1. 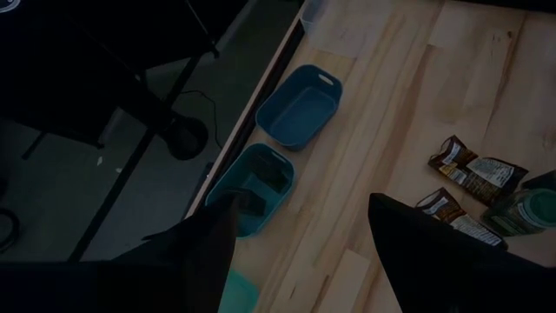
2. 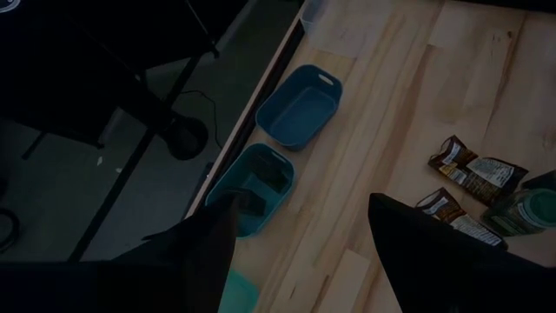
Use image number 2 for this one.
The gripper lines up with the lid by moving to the right.
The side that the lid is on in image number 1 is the right.
